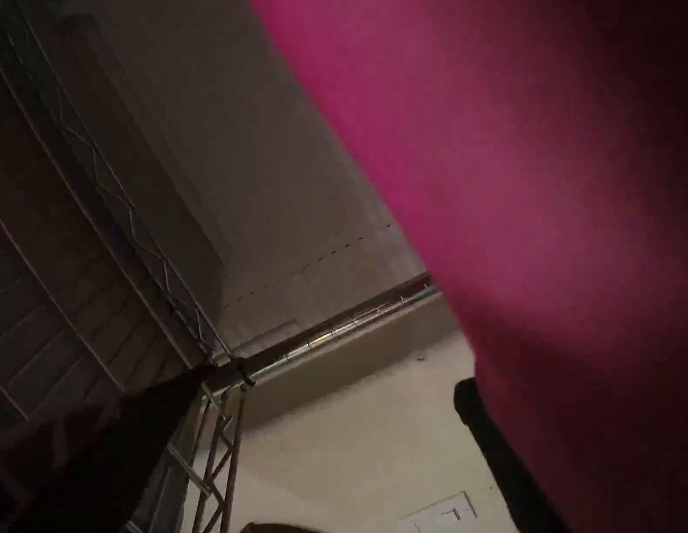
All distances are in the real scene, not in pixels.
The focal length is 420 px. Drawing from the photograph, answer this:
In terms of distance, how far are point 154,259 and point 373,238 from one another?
11.97 inches

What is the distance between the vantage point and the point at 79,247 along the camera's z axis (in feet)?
0.98

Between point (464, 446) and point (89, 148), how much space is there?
0.59 m

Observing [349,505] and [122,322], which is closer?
[122,322]

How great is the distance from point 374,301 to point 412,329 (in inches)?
6.04

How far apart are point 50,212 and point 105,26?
296 mm

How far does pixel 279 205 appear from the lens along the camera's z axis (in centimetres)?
55.6

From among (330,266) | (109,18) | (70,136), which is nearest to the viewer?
(70,136)

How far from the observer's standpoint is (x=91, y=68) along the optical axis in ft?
1.49

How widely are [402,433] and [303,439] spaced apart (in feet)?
0.44

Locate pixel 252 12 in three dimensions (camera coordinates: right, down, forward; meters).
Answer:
(-0.105, -0.298, 0.470)

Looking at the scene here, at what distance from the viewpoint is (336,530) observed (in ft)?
2.00

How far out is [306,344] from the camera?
41.4cm

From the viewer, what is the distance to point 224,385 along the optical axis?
41.0 centimetres

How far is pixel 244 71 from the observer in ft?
1.61

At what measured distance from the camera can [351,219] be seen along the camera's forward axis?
22.75 inches

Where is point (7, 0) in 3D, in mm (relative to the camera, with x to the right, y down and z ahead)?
(-298, -240, 305)

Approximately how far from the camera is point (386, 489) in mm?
594

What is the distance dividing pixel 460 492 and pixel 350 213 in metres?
0.45

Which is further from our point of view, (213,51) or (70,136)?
(213,51)

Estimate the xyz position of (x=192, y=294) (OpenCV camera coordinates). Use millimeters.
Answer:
(-150, 28, 409)

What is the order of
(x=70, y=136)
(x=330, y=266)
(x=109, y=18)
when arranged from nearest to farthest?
1. (x=70, y=136)
2. (x=109, y=18)
3. (x=330, y=266)
